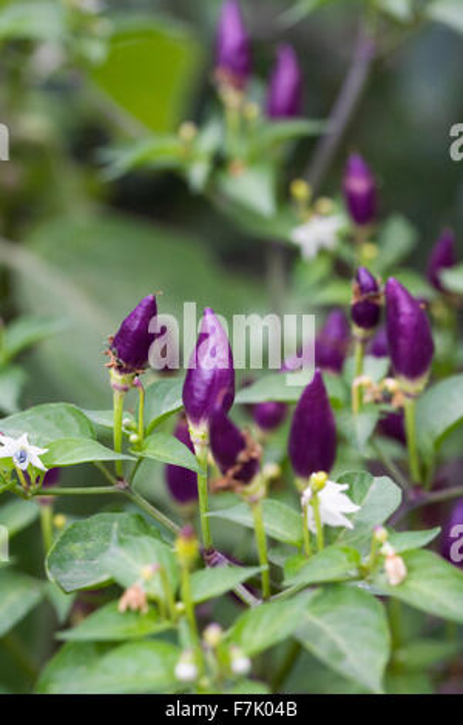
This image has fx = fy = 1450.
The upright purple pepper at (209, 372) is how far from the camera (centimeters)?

31.7 centimeters

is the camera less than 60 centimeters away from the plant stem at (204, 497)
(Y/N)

Y

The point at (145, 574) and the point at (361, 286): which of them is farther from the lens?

the point at (361, 286)

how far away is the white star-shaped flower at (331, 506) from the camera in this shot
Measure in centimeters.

31.3 centimeters

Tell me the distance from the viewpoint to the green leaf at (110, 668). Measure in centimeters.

28.5 centimeters

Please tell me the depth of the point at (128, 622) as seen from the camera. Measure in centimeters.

29.7 centimeters

